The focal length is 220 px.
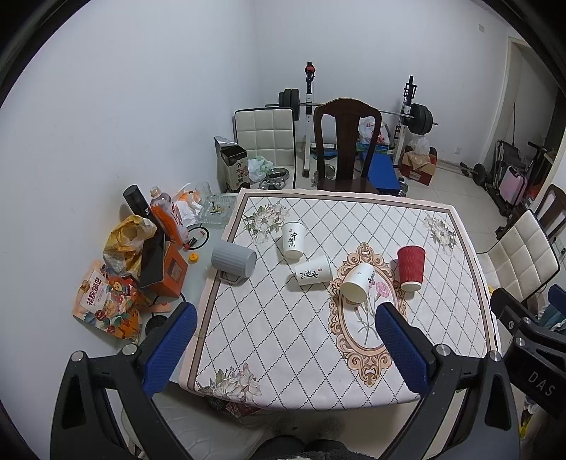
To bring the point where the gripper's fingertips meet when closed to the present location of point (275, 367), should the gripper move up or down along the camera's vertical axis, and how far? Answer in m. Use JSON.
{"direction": "down", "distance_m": 0.251}

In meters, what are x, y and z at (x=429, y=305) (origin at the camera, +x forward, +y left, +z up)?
(0.483, -0.399, -0.180)

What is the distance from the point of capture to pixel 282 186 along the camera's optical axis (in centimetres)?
128.8

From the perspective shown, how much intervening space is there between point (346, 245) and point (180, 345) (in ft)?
1.923

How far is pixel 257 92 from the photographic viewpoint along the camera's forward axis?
1.696m

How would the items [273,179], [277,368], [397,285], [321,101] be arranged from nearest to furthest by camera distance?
[277,368]
[397,285]
[273,179]
[321,101]

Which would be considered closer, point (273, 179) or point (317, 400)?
point (317, 400)

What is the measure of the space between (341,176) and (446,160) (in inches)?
78.97

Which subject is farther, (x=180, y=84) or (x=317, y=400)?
(x=180, y=84)

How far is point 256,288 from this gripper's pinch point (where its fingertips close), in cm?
44.4

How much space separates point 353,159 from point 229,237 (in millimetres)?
971

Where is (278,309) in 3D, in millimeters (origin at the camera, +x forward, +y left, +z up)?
(519, 16, -172)

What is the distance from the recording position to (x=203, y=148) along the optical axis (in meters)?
0.962

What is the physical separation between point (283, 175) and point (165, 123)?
834 mm

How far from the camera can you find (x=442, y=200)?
5.821ft

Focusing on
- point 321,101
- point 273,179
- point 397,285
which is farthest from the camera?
point 321,101

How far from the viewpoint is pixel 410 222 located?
2.206 feet

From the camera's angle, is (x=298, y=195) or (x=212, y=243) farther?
(x=298, y=195)

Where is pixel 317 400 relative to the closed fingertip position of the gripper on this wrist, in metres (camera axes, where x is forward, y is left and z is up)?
(0.241, -0.071, -0.311)

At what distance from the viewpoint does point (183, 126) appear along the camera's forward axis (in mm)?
756

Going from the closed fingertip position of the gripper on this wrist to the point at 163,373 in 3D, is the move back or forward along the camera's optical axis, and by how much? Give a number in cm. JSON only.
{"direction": "back", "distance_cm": 5.8}

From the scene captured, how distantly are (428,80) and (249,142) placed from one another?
202.1 cm

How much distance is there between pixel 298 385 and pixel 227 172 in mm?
1083

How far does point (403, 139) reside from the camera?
1850 mm

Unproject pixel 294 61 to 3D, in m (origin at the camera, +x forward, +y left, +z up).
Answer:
(1.559, -0.093, 1.712)

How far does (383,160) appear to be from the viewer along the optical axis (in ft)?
5.768

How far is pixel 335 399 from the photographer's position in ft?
1.209
